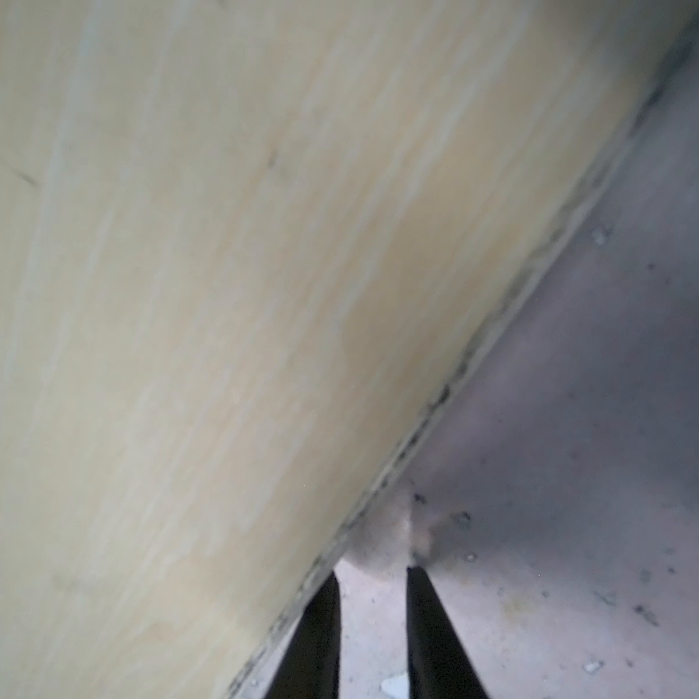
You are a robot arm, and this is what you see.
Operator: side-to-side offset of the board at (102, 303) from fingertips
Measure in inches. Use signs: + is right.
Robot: -2
